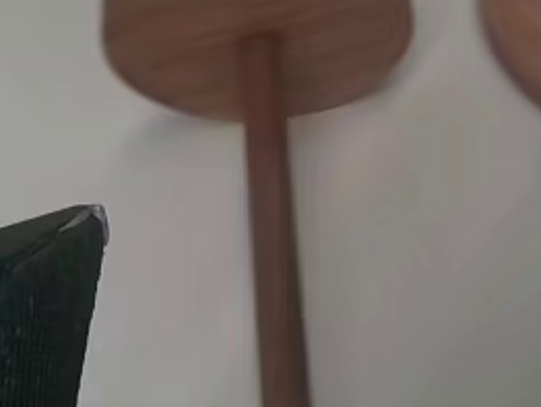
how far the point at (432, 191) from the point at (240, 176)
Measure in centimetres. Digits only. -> 5.9
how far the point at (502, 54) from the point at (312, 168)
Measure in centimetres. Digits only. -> 6.9
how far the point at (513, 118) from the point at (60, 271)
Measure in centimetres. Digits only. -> 18.6
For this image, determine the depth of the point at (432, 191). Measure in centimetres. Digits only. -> 23.8
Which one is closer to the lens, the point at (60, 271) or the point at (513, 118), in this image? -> point at (60, 271)
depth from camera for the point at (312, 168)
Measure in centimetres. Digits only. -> 25.0
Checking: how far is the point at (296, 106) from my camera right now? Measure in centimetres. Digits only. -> 25.7
